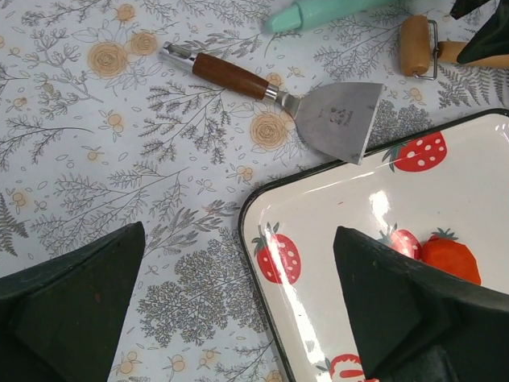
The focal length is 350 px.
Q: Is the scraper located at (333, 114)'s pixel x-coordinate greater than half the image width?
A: yes
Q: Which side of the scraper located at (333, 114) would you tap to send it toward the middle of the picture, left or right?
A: right
